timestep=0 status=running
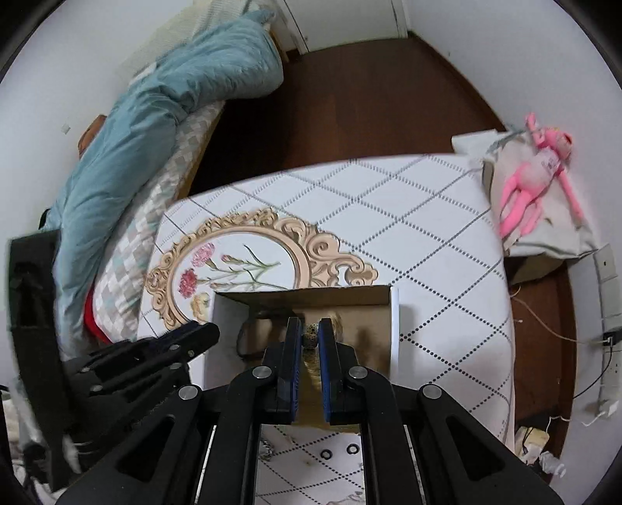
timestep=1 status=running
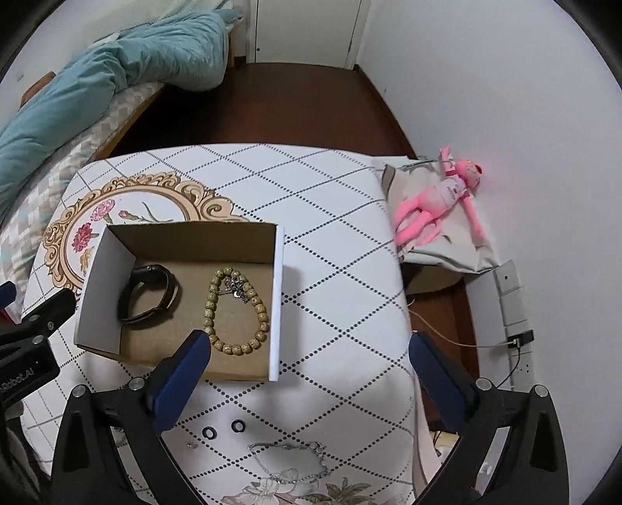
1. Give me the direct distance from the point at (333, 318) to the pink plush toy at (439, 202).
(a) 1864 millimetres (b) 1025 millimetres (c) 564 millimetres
(c) 564 millimetres
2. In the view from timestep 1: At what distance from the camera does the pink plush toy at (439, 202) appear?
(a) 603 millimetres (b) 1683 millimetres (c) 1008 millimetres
(a) 603 millimetres
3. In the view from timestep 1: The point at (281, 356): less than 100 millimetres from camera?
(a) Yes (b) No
(b) No
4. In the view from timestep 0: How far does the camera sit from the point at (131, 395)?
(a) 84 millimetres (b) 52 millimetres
(a) 84 millimetres
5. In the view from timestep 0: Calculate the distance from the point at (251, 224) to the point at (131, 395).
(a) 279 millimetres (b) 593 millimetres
(a) 279 millimetres
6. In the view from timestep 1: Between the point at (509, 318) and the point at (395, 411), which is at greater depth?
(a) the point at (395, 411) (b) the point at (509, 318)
(b) the point at (509, 318)
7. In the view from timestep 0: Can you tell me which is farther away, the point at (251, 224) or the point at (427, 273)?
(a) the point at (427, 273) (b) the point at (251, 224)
(b) the point at (251, 224)
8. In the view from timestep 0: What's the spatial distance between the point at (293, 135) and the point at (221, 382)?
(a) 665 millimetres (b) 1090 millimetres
(b) 1090 millimetres
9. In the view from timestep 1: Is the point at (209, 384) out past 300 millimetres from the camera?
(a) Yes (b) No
(b) No
